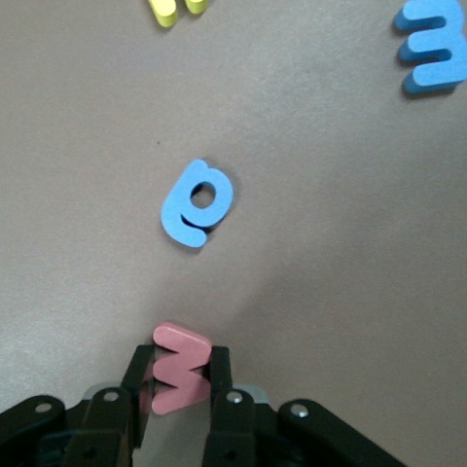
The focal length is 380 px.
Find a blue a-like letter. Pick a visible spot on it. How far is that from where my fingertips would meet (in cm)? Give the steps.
Where the fingertips would meet: at (181, 380), depth ≈ 16.4 cm
Blue a-like letter: at (179, 209), depth ≈ 15.2 cm
Forward = object depth - fingertip depth = 15.2 - 16.4 = -1.2 cm
Right of the fingertips ≈ 0.0 cm
Down from the fingertips ≈ -7.3 cm
Distance = sqrt(forward^2 + right^2 + down^2) = sqrt((-1.2)^2 + 0.0^2 + (-7.3)^2) = 7.4 cm
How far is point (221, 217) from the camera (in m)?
0.153
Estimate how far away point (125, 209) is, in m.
0.160
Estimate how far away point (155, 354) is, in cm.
15.5
